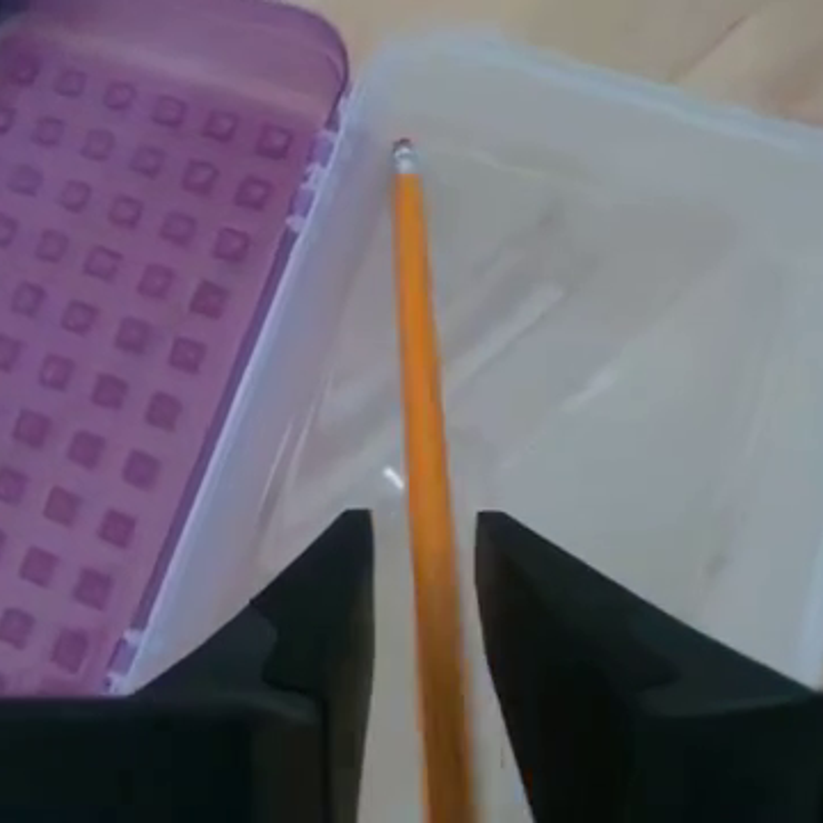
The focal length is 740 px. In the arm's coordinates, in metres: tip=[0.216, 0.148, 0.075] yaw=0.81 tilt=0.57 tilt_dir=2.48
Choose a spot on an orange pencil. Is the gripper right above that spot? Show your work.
Orange pencil: pixel (442, 746)
Going straight down, the gripper lands at: (428, 547)
Error right in the image ≈ 0.001 m
Error up in the image ≈ -0.023 m
Image right, in the arm's axes = (cos(yaw), sin(yaw)) = (cos(0.81), sin(0.81)) = (0.689, 0.724)
Image up, in the arm's axes = (-sin(yaw), cos(yaw)) = (-0.724, 0.689)
Move = error right × image right + error up × image up = 0.001 × (0.689, 0.724) + (-0.023) × (-0.724, 0.689) = (0.017, -0.015) m
Goal = tip + move = (0.216, 0.148) + (0.017, -0.015) = (0.233, 0.133) m
Distance to move = √(0.017² + (-0.015)²) = 0.023 m
Lined up (within 0.02 m)? 0.023 ≥ 0.02, so no
